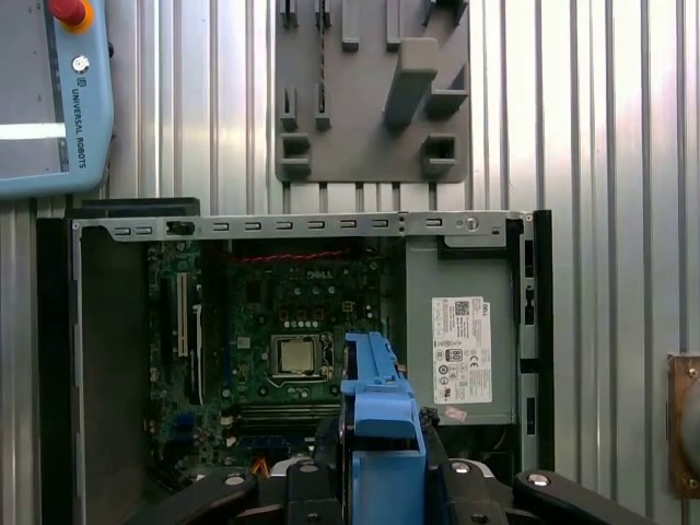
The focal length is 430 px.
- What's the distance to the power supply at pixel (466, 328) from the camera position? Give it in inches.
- about 12.4 inches
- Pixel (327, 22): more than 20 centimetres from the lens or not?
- yep
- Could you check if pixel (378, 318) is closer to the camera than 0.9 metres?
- yep
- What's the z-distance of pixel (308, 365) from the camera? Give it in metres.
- about 0.448 metres
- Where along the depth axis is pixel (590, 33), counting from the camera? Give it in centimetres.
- about 47.3 centimetres
